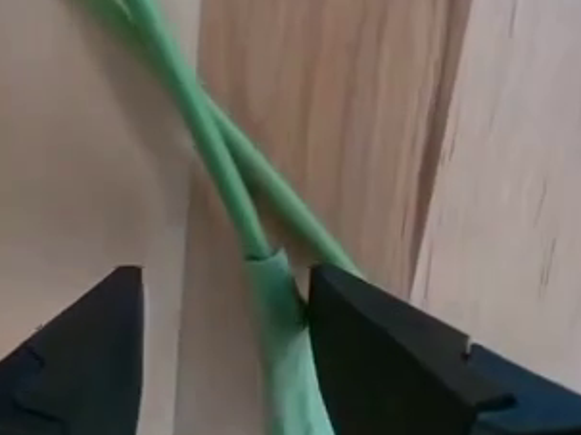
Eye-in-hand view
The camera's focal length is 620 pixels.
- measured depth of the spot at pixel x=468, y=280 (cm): 13
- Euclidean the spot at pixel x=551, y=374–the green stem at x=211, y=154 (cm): 9
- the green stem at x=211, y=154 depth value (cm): 11
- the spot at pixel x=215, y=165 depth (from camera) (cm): 11
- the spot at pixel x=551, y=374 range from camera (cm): 14
